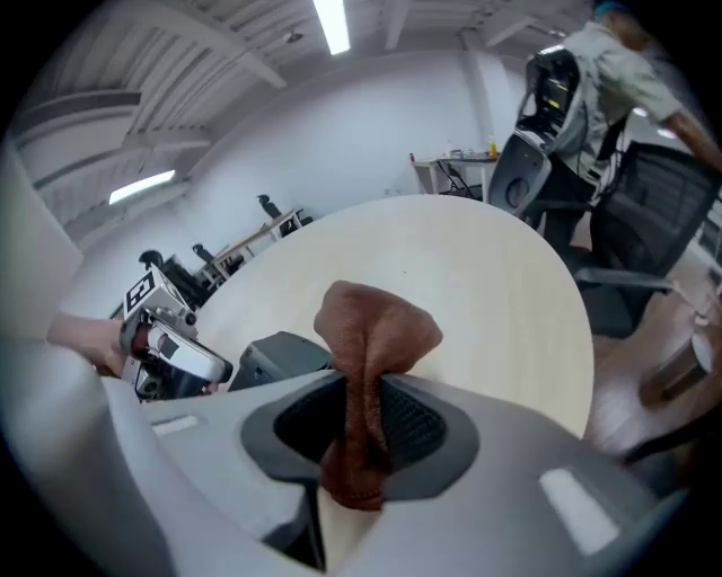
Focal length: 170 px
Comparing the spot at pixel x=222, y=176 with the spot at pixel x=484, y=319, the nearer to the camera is the spot at pixel x=484, y=319.
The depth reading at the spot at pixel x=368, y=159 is 246.9 centimetres.
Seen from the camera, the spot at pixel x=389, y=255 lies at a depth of 32.3 centimetres.
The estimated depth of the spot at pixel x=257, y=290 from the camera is 41.7 centimetres.
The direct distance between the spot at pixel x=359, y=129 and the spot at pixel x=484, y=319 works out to 324.1 centimetres.
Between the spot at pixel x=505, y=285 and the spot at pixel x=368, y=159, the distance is 313.4 centimetres.
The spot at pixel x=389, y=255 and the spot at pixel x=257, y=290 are 35.4 centimetres apart.
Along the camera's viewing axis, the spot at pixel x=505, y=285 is 18.0 centimetres out.
